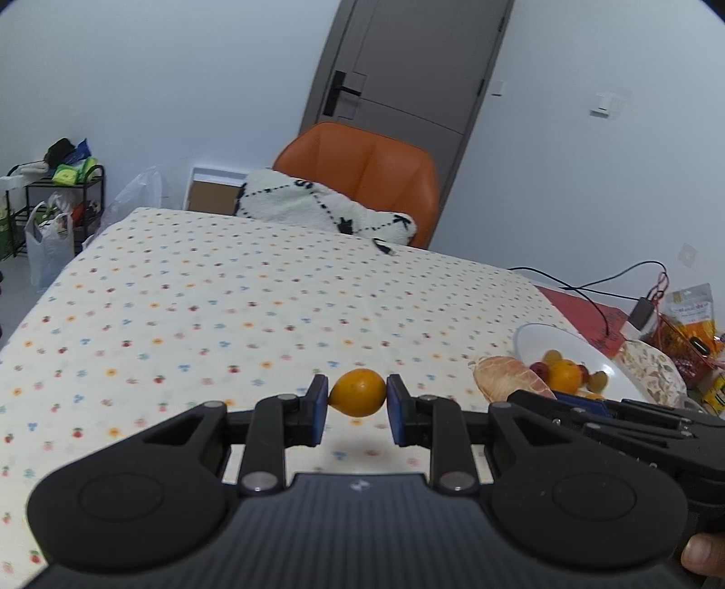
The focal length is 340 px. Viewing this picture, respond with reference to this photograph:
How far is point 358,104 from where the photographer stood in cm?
142.8

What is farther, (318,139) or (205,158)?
(205,158)

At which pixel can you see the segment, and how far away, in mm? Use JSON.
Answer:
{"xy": [506, 383], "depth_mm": 178}

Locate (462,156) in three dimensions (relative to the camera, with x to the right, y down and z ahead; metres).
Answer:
(0.569, -0.803, 1.668)

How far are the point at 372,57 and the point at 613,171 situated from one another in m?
1.17

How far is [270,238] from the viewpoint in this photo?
0.44 metres

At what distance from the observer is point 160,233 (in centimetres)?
36.3

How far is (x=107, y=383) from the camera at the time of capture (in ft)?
0.57

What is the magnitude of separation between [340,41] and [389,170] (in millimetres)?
920

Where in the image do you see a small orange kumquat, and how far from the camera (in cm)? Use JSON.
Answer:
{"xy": [357, 391], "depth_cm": 14.4}

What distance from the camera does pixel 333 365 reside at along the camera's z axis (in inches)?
10.45

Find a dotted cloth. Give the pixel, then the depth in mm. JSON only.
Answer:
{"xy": [227, 295], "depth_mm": 301}

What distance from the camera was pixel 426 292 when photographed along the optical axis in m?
0.43

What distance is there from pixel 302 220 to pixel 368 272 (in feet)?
1.43

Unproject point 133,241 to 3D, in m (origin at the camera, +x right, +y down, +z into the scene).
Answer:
(-0.264, -0.072, 0.328)

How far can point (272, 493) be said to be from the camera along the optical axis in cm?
5.7

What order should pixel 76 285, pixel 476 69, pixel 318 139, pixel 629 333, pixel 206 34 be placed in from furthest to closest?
pixel 476 69
pixel 206 34
pixel 318 139
pixel 629 333
pixel 76 285

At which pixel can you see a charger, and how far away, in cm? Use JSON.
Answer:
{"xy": [640, 312], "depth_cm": 53.7}

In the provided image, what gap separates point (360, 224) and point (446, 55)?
1248 millimetres

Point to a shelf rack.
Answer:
[53, 199]

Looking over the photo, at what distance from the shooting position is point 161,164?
1.35 meters

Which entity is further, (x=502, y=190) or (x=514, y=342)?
(x=502, y=190)

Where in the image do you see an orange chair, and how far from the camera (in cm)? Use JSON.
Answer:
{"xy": [363, 166], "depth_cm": 91.7}
